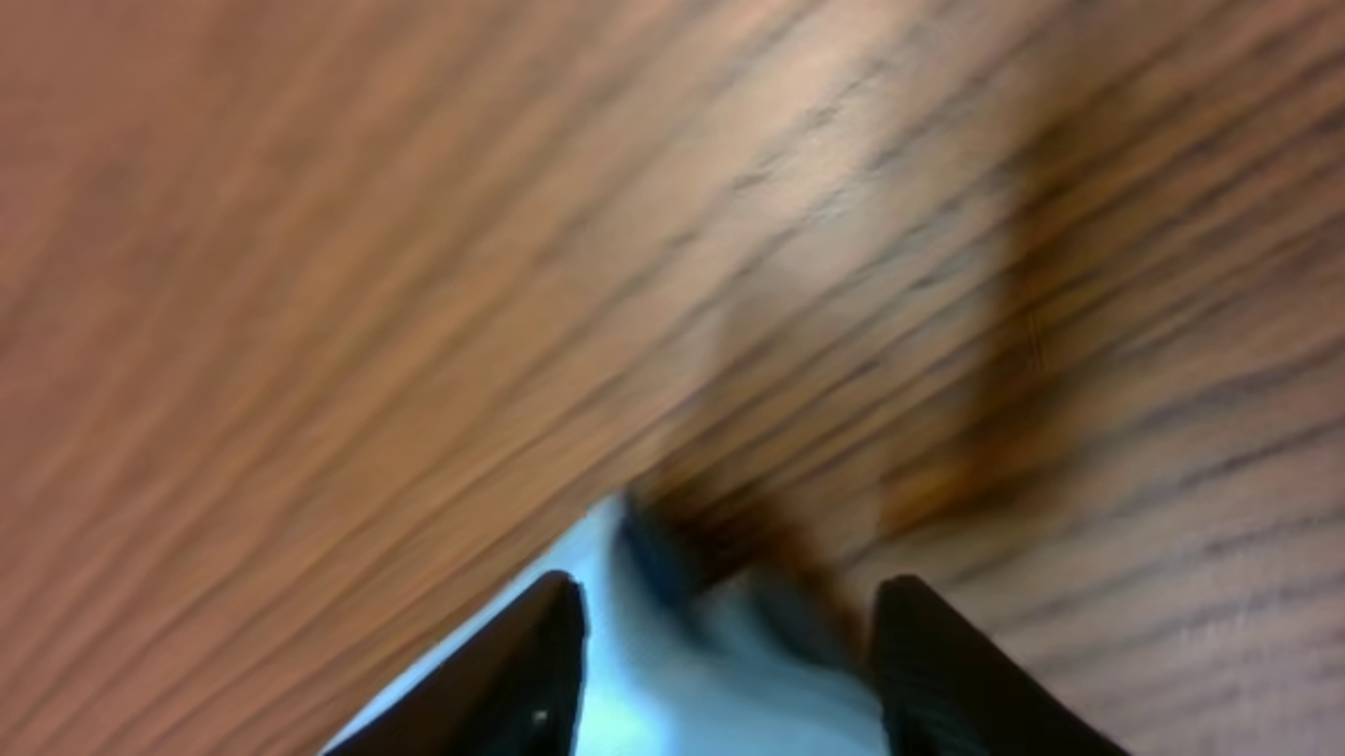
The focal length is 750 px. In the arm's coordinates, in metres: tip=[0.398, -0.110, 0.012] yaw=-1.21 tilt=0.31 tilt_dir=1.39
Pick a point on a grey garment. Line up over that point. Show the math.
Grey garment: at (716, 697)
Spot straight below the gripper: (759, 538)
Error right in the picture ≈ -0.004 m
Error up in the picture ≈ -0.022 m
Picture right, in the arm's axes = (cos(yaw), sin(yaw)) = (cos(-1.21), sin(-1.21)) = (0.353, -0.936)
Picture up, in the arm's axes = (-sin(yaw), cos(yaw)) = (0.936, 0.353)
Move = error right × picture right + error up × picture up = -0.004 × (0.353, -0.936) + (-0.022) × (0.936, 0.353) = (-0.022, -0.004) m
New position = tip + move = (0.398, -0.110) + (-0.022, -0.004) = (0.376, -0.114) m
Length of the move = √((-0.022)² + (-0.004)²) = 0.022 m
Already lined up (within 0.02 m)? 0.022 ≥ 0.02, so no
